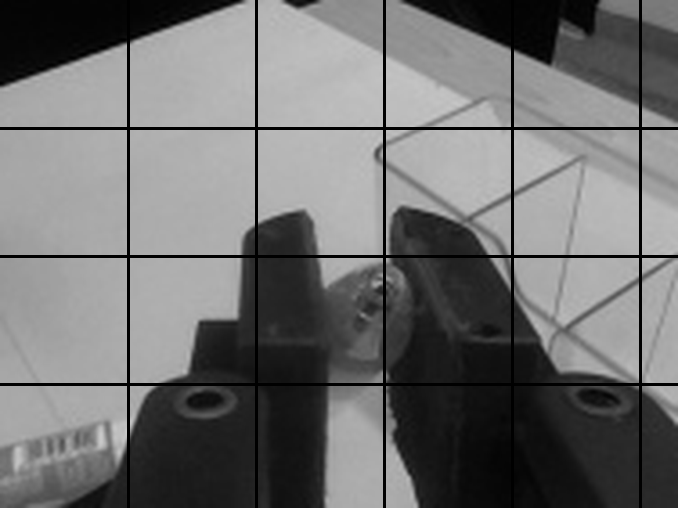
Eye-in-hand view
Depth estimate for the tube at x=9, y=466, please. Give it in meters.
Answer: Somewhere near 0.265m.
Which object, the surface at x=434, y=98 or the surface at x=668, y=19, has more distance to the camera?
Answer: The surface at x=668, y=19 sits farther back.
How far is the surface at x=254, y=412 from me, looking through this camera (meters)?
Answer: About 0.070m from the camera.
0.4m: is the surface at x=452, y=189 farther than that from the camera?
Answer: no
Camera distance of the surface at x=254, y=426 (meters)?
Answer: I'd estimate 0.068m.
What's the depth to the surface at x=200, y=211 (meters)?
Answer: I'd estimate 0.412m.
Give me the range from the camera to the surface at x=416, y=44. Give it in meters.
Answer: Around 0.590m.
